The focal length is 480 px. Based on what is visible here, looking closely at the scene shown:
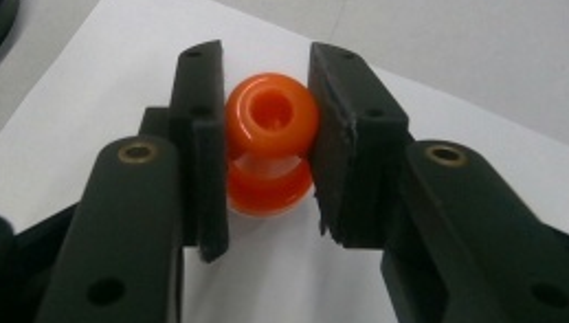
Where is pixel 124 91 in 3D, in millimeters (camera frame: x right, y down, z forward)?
(-44, -19, 126)

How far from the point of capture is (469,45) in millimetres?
159

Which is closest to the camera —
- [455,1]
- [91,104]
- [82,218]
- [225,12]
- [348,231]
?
[82,218]

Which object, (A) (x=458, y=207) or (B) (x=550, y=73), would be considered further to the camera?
(B) (x=550, y=73)

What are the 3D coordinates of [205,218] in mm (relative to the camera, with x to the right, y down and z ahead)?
(-14, 10, 80)

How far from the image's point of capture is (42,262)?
0.065 meters

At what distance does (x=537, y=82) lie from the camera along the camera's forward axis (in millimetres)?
157

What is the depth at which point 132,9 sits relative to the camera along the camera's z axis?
0.138m

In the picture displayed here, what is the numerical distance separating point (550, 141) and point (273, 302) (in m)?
0.096

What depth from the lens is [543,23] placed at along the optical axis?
170 millimetres

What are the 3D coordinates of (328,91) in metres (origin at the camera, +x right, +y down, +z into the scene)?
(0.008, -0.013, 0.091)

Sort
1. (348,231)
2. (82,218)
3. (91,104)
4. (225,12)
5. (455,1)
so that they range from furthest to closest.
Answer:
(455,1) → (225,12) → (91,104) → (348,231) → (82,218)

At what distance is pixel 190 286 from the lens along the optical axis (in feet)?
0.359

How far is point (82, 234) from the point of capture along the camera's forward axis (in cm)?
5.5

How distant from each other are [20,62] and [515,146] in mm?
143

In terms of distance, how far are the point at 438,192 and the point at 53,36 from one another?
0.114 meters

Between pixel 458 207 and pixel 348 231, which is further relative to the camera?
pixel 348 231

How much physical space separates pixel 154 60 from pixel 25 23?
0.132 feet

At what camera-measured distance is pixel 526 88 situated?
0.510 feet

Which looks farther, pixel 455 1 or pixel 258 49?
pixel 455 1

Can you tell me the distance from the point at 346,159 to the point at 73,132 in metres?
0.075

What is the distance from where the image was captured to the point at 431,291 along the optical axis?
75mm
